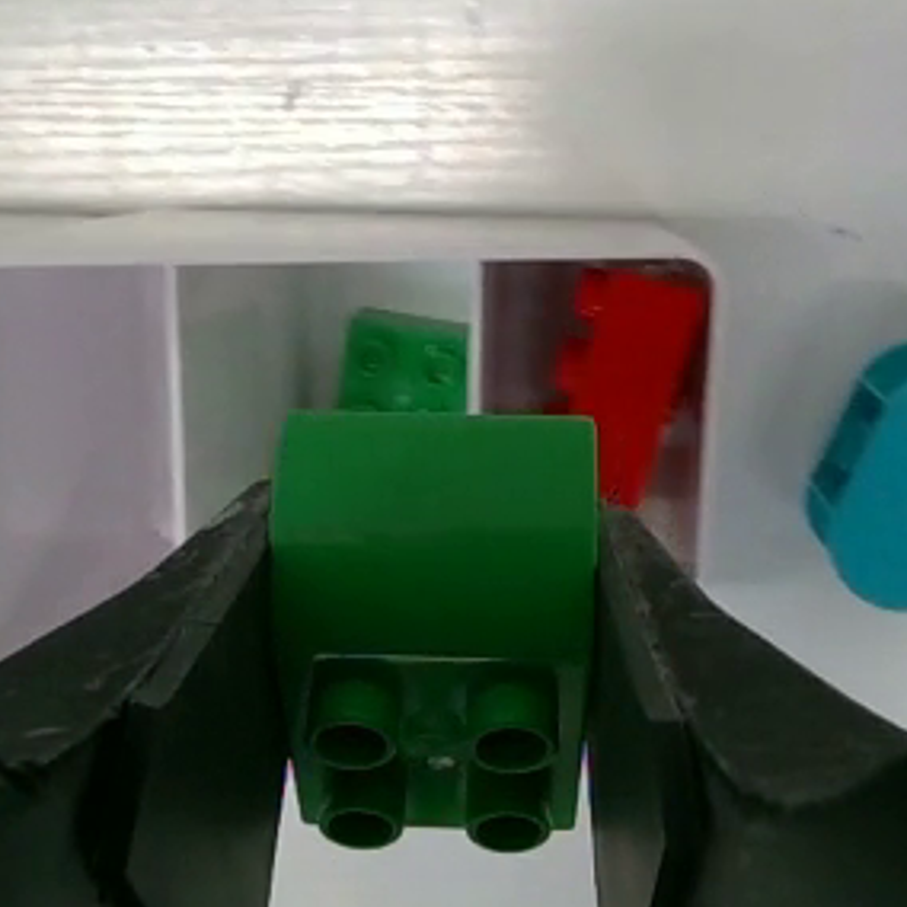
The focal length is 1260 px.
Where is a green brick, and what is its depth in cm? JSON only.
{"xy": [432, 538], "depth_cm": 12.2}
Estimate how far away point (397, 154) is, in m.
0.317
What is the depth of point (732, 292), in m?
0.318
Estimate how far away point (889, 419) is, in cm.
29.2
